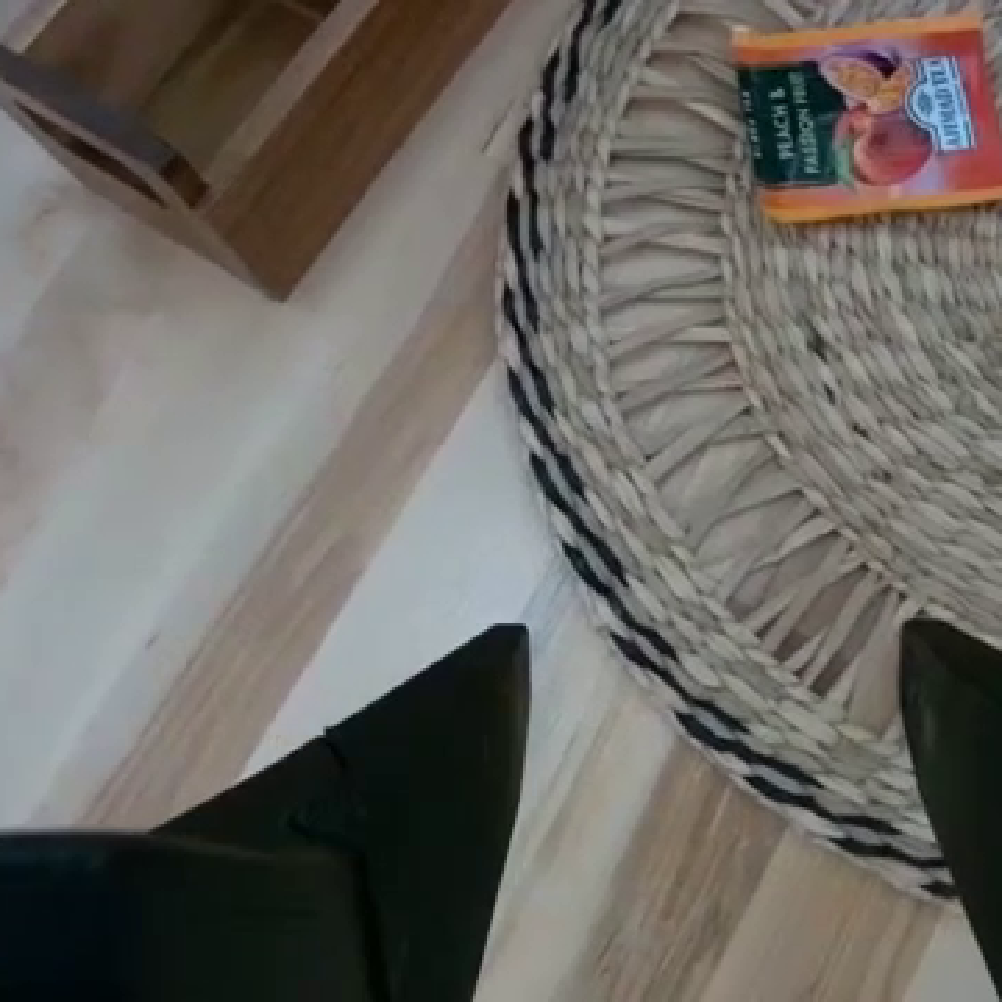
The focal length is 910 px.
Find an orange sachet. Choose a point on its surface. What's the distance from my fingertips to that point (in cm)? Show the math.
Where the fingertips would meet: pixel (720, 669), depth ≈ 11.0 cm
Orange sachet: pixel (869, 109), depth ≈ 26.3 cm
Ahead = object depth - fingertip depth = 26.3 - 11.0 = 15.3 cm
Right of the fingertips ≈ 5.8 cm
Down from the fingertips ≈ -13.7 cm
Distance = √(ahead² + right² + down²) = √(15.3² + 5.8² + (-13.7)²) = 21.3 cm
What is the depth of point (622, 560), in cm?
24.1
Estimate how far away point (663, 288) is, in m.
0.26
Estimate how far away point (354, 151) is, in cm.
25.7
